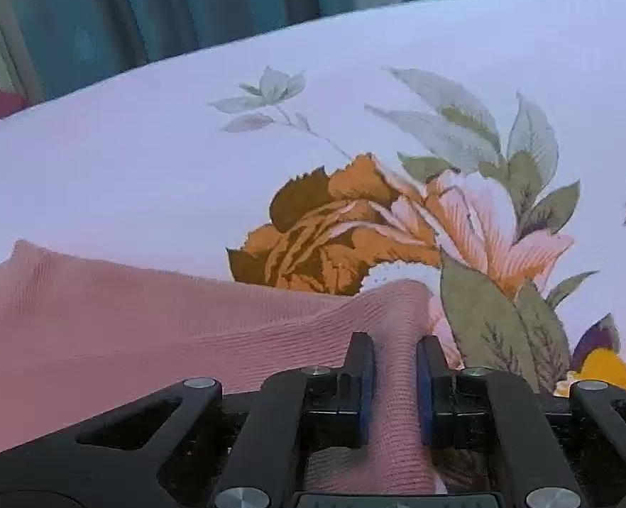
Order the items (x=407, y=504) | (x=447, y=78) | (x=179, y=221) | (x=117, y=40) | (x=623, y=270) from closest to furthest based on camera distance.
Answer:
(x=407, y=504), (x=623, y=270), (x=179, y=221), (x=447, y=78), (x=117, y=40)

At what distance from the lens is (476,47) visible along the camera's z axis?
0.29 metres

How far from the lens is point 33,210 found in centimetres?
27.3

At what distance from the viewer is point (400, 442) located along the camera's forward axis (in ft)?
0.40

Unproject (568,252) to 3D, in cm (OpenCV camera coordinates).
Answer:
(9.2, 0.0, 17.7)

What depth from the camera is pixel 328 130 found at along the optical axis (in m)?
0.26

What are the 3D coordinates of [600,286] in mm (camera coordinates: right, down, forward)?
(97, 13, 163)

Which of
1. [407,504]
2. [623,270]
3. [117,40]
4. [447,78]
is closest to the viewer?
[407,504]

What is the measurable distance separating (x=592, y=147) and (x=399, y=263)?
0.354ft

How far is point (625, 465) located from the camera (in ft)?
0.19

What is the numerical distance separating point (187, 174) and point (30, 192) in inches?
4.49

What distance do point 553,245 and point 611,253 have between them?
0.073 ft

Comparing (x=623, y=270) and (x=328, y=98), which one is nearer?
(x=623, y=270)

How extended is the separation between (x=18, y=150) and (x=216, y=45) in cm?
89.2

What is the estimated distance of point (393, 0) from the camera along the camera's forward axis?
3.632 ft

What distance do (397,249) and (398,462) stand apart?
0.10m

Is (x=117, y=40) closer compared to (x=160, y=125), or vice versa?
(x=160, y=125)

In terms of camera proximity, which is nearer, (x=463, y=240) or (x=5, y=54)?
(x=463, y=240)

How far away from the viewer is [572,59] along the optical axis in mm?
271

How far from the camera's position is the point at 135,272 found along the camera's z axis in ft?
0.70

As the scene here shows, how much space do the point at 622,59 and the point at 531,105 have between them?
8.4 cm

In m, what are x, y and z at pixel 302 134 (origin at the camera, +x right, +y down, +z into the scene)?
(-0.006, -0.060, 0.262)

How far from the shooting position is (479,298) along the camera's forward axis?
0.17 meters
